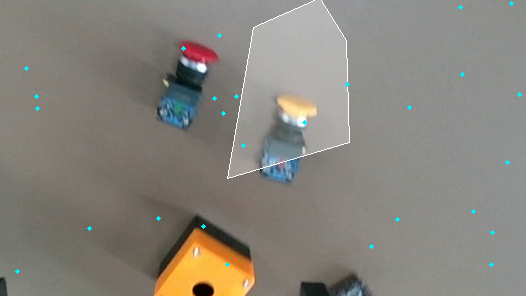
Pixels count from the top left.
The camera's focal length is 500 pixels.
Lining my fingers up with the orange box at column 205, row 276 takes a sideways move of 27 millimetres right.
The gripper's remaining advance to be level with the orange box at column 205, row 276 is 300 millimetres.
